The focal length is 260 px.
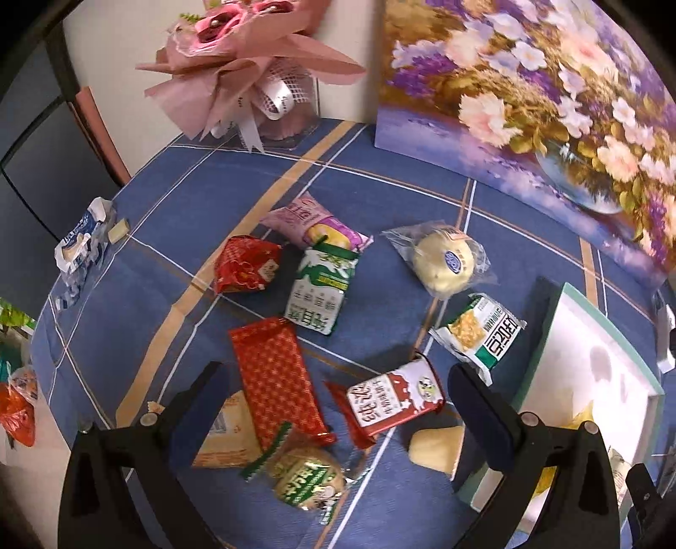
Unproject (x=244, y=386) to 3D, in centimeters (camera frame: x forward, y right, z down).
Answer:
(19.4, -7.6, 8.0)

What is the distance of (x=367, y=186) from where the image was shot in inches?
12.10

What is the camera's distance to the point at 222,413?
6.53 inches

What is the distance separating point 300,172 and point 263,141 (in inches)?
4.31

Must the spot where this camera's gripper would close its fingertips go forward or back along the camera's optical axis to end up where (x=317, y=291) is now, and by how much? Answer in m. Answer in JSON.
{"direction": "forward", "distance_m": 0.068}

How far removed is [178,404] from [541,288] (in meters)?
0.323

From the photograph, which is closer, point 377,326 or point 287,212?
point 377,326

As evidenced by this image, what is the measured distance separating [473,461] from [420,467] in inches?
1.87

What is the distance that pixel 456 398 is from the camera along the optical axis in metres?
0.093

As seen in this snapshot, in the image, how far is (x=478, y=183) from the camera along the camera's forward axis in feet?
1.003

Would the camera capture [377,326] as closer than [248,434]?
No

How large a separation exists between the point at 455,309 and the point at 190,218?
0.342 m

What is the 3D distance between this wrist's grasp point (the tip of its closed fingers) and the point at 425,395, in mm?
84

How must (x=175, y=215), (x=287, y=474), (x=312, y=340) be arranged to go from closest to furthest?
(x=287, y=474) → (x=312, y=340) → (x=175, y=215)

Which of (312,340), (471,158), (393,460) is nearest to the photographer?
(393,460)

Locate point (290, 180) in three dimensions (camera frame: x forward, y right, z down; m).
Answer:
(0.324, -0.062, -0.148)

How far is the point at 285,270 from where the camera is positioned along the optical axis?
25.4cm

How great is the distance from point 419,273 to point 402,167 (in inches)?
7.51

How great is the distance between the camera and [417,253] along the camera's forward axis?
21.6cm

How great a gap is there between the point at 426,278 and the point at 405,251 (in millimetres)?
36

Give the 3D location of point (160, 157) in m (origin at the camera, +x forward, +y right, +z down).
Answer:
(0.425, -0.396, -0.296)

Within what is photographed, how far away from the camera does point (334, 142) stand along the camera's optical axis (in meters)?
0.366

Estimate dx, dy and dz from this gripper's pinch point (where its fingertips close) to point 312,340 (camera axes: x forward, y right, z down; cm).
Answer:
(8.8, -2.1, 0.9)

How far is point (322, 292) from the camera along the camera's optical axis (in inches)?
7.82

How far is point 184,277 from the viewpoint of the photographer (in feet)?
0.849

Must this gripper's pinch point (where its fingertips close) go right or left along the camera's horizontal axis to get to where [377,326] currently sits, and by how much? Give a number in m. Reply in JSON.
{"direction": "right", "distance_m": 0.036}

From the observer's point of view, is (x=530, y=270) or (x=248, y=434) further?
(x=530, y=270)
